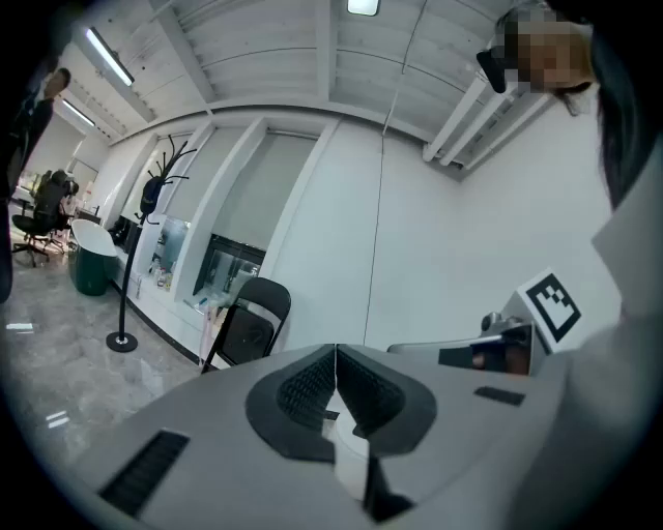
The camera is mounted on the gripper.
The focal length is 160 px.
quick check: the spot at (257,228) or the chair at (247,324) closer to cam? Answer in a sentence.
Of the chair at (247,324) and the spot at (257,228), the one nearer the lens is the chair at (247,324).

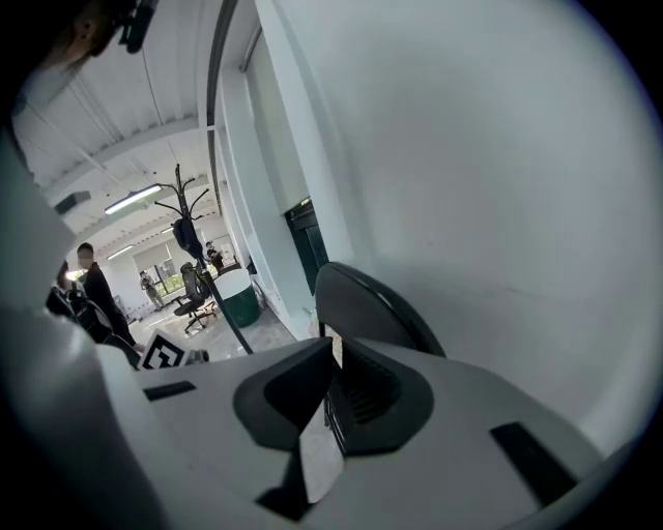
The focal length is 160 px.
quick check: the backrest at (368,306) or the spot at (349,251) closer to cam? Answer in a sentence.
Of the spot at (349,251) and the backrest at (368,306), the one nearer the lens is the backrest at (368,306).

